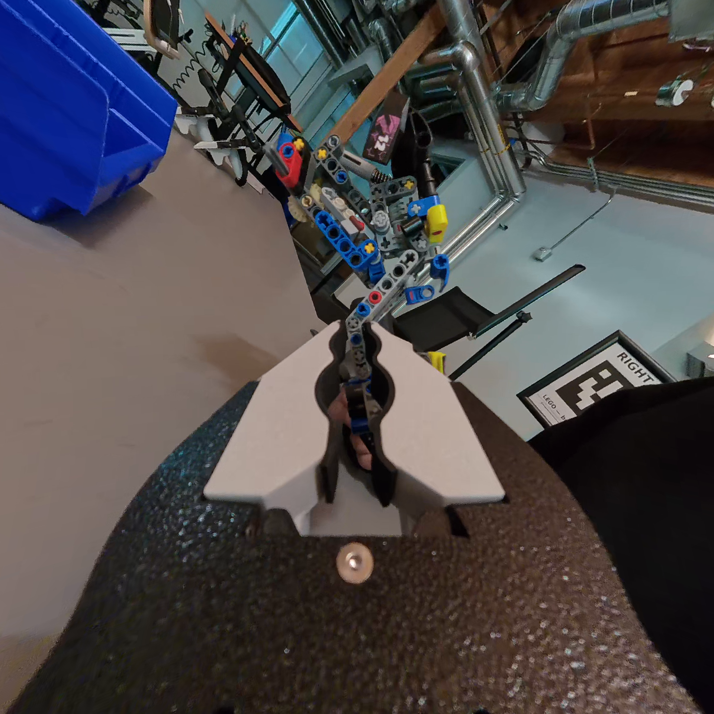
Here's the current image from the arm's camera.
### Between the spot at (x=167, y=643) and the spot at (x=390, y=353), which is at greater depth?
the spot at (x=390, y=353)

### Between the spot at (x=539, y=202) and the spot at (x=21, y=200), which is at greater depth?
the spot at (x=539, y=202)

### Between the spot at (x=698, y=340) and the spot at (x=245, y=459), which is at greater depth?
the spot at (x=698, y=340)

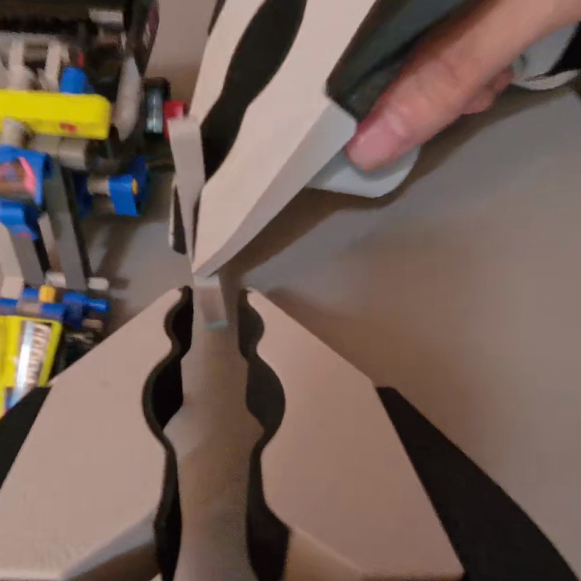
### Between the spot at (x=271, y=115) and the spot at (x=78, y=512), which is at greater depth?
the spot at (x=271, y=115)

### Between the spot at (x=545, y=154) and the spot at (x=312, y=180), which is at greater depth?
the spot at (x=545, y=154)

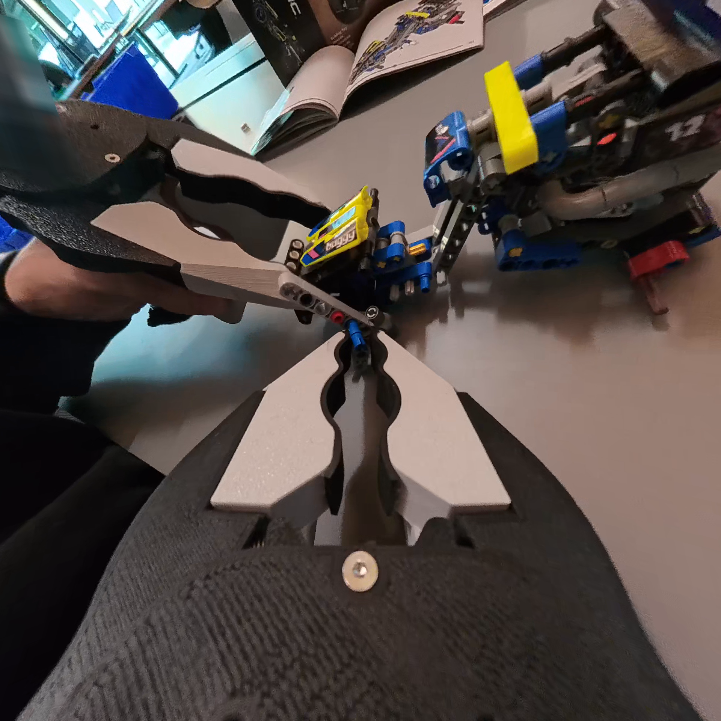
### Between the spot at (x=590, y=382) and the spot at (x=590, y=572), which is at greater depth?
the spot at (x=590, y=382)

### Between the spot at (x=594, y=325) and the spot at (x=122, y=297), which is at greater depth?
the spot at (x=122, y=297)

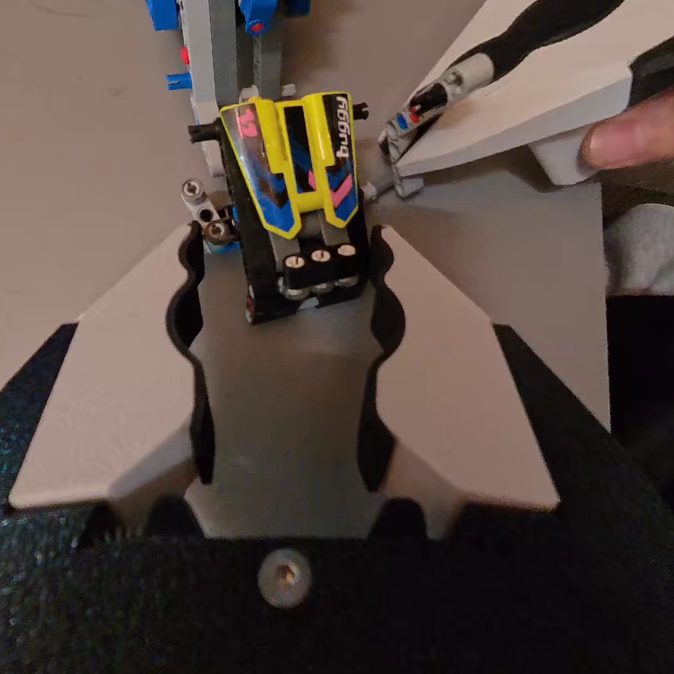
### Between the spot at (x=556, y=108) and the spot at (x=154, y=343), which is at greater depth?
the spot at (x=556, y=108)

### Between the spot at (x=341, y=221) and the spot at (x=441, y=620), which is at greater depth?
the spot at (x=341, y=221)

